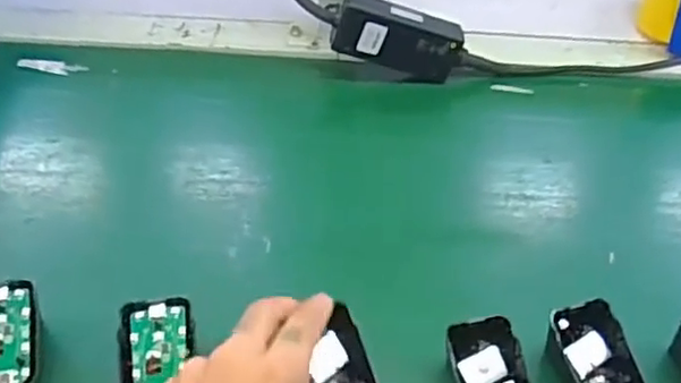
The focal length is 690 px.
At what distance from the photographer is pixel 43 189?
56.3 cm

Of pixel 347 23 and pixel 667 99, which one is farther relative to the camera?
pixel 667 99

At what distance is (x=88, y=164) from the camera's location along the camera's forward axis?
0.583 m

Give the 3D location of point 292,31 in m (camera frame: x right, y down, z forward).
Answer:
(-0.047, -0.161, 0.701)

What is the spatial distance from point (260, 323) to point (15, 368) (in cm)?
16.9

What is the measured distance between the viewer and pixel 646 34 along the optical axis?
70.9cm

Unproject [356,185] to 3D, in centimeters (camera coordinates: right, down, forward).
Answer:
(1.8, -0.7, 73.1)

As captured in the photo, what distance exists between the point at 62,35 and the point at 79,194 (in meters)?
0.223

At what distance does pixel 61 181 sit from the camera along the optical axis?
0.568 metres

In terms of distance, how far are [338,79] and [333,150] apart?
73mm

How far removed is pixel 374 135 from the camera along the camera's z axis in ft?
2.359

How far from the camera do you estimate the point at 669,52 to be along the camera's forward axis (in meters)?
0.682

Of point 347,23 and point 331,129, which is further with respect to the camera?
point 331,129

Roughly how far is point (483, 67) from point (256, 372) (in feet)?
1.381

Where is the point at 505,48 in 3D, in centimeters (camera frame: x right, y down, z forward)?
(16.1, -13.9, 66.4)

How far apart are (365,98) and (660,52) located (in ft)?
0.993

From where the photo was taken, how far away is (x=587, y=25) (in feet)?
2.377

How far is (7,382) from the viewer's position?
0.416 m

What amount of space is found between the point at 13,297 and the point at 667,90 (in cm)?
61.0

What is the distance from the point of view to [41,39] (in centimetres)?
70.4
